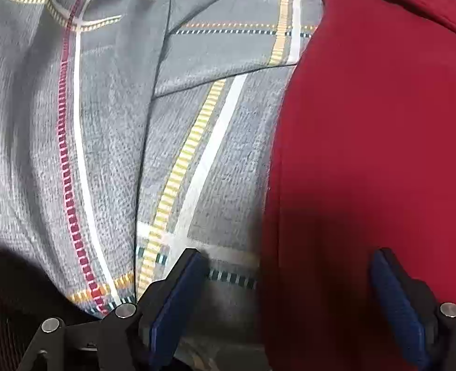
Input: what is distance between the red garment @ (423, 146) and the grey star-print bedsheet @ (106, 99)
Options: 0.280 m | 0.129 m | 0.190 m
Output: 0.190 m
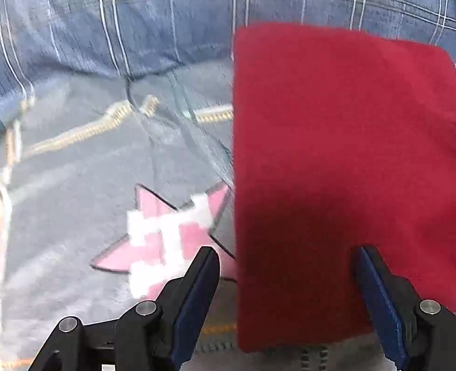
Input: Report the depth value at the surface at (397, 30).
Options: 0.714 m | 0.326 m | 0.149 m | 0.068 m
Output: 0.326 m
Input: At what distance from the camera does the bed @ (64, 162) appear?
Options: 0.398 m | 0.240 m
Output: 0.240 m
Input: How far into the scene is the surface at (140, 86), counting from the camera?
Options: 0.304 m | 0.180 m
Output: 0.304 m
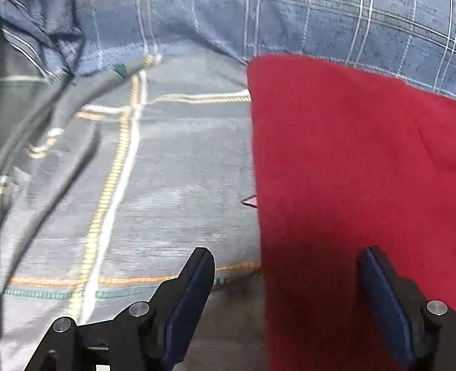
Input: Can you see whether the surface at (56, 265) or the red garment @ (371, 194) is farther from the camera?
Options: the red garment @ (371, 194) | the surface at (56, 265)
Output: the surface at (56, 265)
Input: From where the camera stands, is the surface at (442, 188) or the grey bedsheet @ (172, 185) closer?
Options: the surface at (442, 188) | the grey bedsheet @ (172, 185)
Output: the surface at (442, 188)
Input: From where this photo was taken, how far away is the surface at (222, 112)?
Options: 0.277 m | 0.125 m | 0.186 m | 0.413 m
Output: 0.277 m
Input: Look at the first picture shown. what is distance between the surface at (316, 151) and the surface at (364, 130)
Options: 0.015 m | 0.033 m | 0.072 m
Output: 0.033 m
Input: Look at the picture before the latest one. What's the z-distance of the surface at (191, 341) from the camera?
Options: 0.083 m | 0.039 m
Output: 0.083 m
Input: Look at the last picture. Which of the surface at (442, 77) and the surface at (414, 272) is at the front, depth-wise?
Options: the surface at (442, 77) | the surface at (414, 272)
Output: the surface at (414, 272)
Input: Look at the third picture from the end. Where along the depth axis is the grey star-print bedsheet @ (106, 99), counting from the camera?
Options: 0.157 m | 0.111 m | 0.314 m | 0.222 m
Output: 0.157 m
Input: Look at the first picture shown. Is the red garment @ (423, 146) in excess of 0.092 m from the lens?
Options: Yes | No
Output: Yes
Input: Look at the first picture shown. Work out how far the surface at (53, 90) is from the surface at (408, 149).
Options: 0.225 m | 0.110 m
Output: 0.225 m
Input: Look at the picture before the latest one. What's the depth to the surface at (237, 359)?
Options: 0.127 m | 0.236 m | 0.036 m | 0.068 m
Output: 0.127 m
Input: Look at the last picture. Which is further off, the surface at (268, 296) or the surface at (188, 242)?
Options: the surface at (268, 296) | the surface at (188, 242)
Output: the surface at (188, 242)
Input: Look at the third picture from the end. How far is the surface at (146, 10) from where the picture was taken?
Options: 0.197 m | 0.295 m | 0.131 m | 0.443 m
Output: 0.197 m
